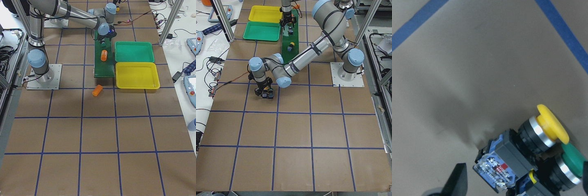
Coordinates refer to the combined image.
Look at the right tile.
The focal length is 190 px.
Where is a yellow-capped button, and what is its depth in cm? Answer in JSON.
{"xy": [551, 128], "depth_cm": 15.5}
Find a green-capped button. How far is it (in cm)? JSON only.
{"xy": [572, 161], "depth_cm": 16.0}
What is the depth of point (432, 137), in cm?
18.5
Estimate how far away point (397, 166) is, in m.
0.191
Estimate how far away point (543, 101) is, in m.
0.179
